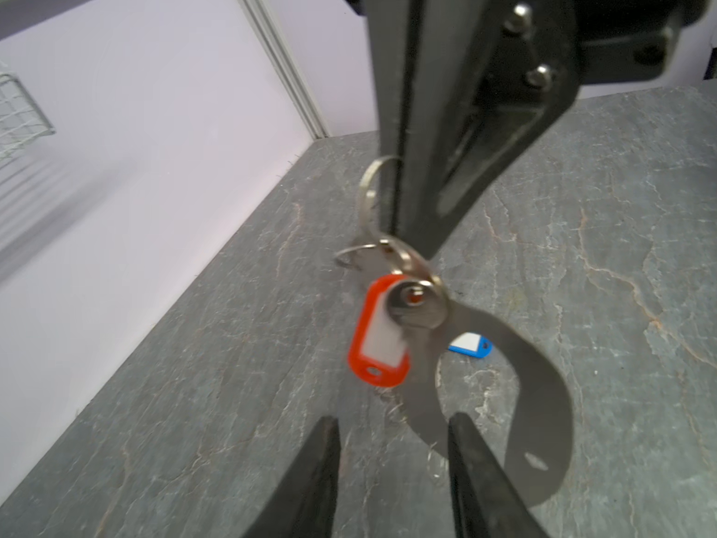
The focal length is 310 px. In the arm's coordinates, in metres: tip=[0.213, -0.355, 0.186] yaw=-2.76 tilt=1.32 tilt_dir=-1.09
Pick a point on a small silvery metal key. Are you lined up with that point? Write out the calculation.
Small silvery metal key: pixel (414, 319)
Spot straight below the gripper: (481, 535)
Offset right in the image: about 0.018 m, ignoring height (the point only appears left of the landing spot because of the viewpoint)
Offset up in the image: about 0.022 m
Image right, in the arm's axes = (cos(yaw), sin(yaw)) = (cos(-2.76), sin(-2.76)) = (-0.928, -0.372)
Image up, in the arm's axes = (-sin(yaw), cos(yaw)) = (0.372, -0.928)
Move = offset right * image right + offset up * image up = 0.018 * (-0.928, -0.372) + 0.022 * (0.372, -0.928) = (-0.009, -0.027) m
Target = tip + move = (0.213, -0.355) + (-0.009, -0.027) = (0.204, -0.382) m
Distance to move = sqrt((-0.009)^2 + (-0.027)^2) = 0.028 m
Lined up (within 0.02 m)? 0.028 >= 0.02, so no
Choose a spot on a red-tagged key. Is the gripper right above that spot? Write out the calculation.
Red-tagged key: pixel (379, 355)
Spot straight below the gripper: (481, 535)
Offset right in the image: about 0.002 m
Offset up in the image: about 0.021 m
Image right, in the arm's axes = (cos(yaw), sin(yaw)) = (cos(-2.76), sin(-2.76)) = (-0.928, -0.372)
Image up, in the arm's axes = (-sin(yaw), cos(yaw)) = (0.372, -0.928)
Move = offset right * image right + offset up * image up = 0.002 * (-0.928, -0.372) + 0.021 * (0.372, -0.928) = (0.006, -0.020) m
Target = tip + move = (0.213, -0.355) + (0.006, -0.020) = (0.219, -0.375) m
Distance to move = sqrt(0.006^2 + (-0.020)^2) = 0.021 m
Lined up (within 0.02 m)? 0.021 >= 0.02, so no
